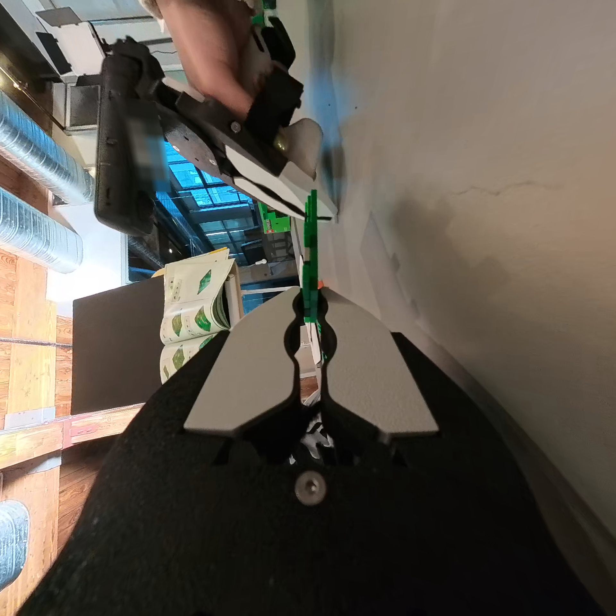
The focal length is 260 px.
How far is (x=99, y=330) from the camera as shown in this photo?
25.01 inches

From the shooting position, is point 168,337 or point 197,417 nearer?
point 197,417

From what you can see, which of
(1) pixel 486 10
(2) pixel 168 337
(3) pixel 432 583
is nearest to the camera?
(3) pixel 432 583

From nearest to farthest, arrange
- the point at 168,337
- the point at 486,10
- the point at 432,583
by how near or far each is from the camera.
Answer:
the point at 432,583 < the point at 486,10 < the point at 168,337

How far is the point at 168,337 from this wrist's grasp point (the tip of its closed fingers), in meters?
0.527

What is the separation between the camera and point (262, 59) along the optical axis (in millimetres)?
186

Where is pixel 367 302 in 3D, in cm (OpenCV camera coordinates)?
(4.0, -0.4, 17.6)

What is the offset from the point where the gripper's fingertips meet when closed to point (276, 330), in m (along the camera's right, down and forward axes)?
(-0.013, 0.017, -0.048)

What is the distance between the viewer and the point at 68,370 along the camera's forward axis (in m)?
3.114

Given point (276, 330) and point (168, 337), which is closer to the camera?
point (276, 330)

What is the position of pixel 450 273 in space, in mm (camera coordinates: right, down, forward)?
(48, -11, 87)

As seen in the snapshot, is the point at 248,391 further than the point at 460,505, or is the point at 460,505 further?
the point at 248,391

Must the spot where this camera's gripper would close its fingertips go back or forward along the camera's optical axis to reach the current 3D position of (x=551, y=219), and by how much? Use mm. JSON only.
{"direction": "back", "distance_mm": 91}

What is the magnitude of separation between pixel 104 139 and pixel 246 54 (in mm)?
115

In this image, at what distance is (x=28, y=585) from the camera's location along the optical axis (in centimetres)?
209.9

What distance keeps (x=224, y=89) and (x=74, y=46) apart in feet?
7.355

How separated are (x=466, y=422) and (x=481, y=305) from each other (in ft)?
0.108

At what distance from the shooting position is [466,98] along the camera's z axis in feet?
0.226

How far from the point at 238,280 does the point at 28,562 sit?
3420 mm

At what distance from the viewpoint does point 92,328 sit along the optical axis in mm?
642

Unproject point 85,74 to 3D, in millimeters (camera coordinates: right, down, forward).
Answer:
(-1335, -1404, 1553)

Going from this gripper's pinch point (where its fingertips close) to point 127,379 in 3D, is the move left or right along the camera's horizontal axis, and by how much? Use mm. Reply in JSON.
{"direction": "left", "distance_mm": 414}

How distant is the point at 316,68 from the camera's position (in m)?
0.207

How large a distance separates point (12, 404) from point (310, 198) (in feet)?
12.086

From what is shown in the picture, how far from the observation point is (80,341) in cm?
64.4

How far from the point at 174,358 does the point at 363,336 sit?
544 millimetres

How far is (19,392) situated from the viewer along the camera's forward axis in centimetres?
243.1
